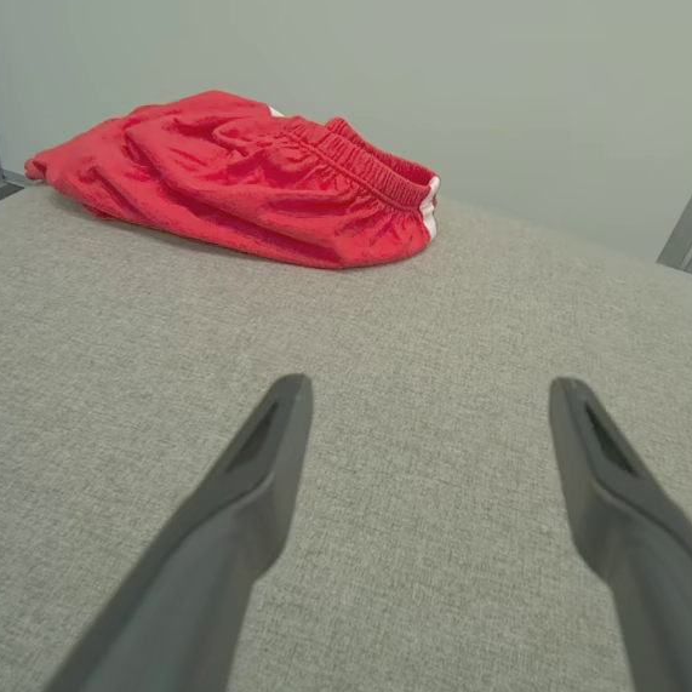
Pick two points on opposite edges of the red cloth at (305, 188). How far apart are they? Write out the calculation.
True span ~ 22.1 cm
Edges: (79, 136), (432, 218)
Span in pixels = sqrt((432 - 79)**2 + (218 - 136)**2) = 362 px
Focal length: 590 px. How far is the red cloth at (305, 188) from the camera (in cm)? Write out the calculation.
Depth = focal length * true span / span in pixels = 590 * 22.1 / 362 = 36.0 cm
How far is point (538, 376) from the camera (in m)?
0.291
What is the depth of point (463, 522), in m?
0.220
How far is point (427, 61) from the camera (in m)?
0.682
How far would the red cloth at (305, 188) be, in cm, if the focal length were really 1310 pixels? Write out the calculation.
Depth = focal length * true span / span in pixels = 1310 * 22.1 / 362 = 80.0 cm
